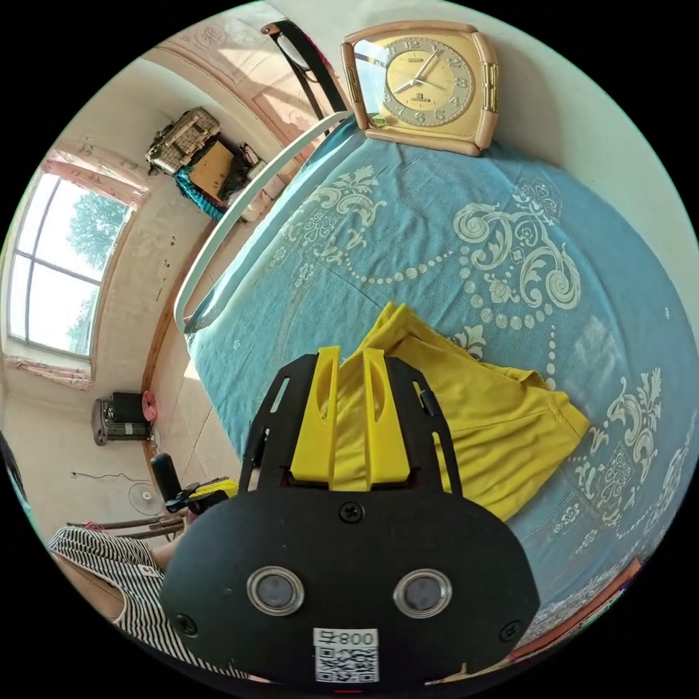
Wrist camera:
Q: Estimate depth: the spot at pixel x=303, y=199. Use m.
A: 0.507 m
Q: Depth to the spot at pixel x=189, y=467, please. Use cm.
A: 169.7 cm
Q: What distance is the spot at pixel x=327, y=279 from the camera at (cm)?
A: 42.3 cm
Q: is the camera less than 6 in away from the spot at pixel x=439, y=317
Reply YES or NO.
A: NO
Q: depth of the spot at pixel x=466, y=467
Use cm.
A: 25.2 cm
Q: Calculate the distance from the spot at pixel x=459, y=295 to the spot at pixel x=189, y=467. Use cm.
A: 286.8 cm
